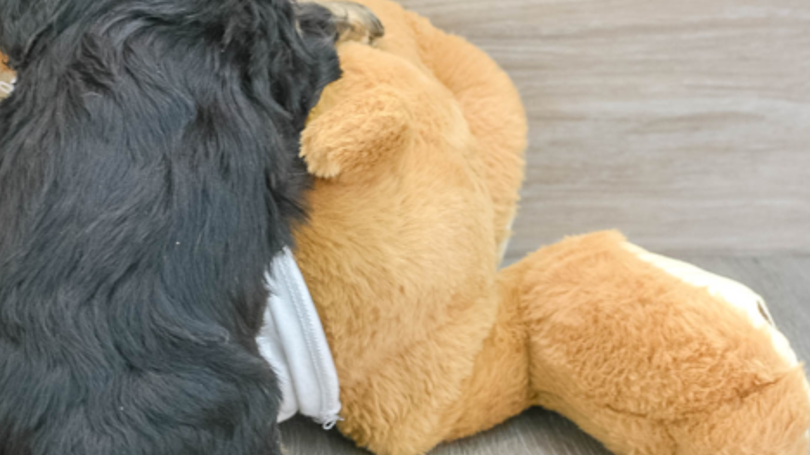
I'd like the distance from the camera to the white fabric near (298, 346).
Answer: 24.0 inches.
